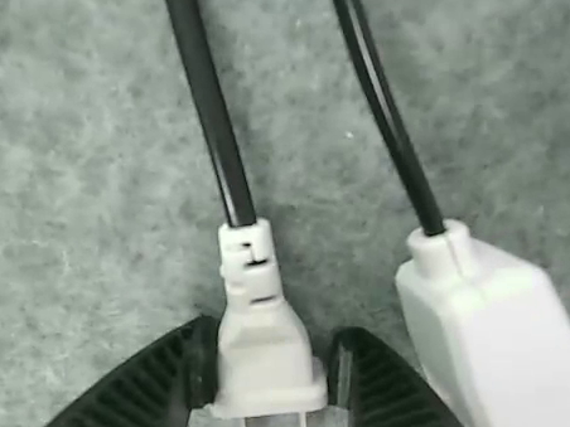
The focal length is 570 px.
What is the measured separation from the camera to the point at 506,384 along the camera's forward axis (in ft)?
0.302

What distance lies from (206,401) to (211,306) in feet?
0.063

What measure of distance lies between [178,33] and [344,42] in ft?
0.098

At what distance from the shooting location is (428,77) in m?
0.109

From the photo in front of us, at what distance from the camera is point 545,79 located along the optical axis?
0.359ft

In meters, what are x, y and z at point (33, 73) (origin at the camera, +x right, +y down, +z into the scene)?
(-0.047, -0.026, 0.106)

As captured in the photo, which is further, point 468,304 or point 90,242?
point 90,242

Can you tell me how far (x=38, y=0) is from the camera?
0.338 ft

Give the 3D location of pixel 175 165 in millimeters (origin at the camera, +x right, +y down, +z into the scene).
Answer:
(-21, -9, 111)

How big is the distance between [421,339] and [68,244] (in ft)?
0.238

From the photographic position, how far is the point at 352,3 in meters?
0.097

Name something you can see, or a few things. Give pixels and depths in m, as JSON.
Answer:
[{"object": "two-prong plug", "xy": [261, 347], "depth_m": 0.110}]

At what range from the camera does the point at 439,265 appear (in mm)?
99

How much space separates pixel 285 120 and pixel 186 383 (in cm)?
5.4

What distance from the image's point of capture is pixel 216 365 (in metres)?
0.113

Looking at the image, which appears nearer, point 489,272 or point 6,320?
point 489,272

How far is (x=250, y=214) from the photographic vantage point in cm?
10.6
